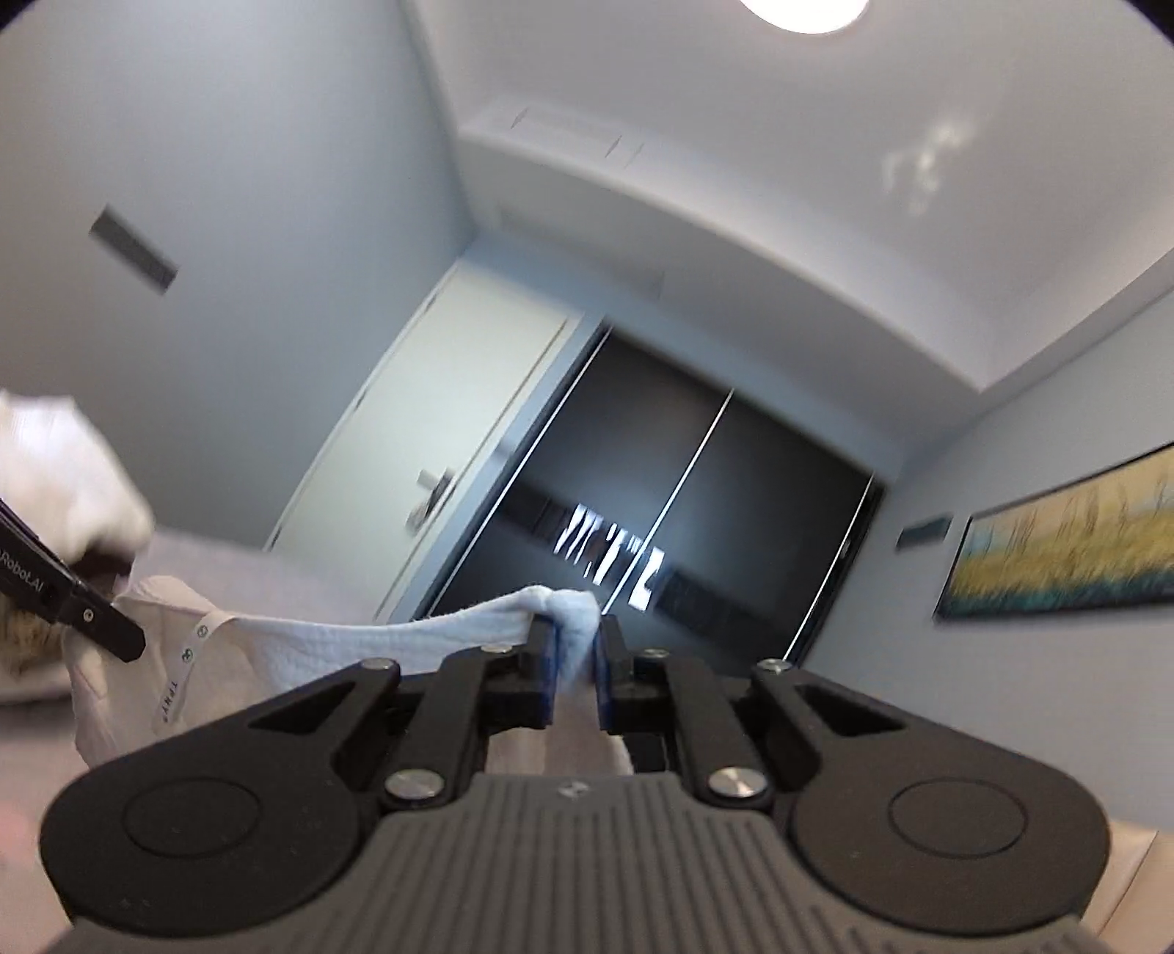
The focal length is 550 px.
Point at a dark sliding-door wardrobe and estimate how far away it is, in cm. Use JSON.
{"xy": [711, 525], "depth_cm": 270.8}
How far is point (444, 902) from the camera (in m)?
0.04
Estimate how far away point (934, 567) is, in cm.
177.5
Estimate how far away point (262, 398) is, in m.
2.21
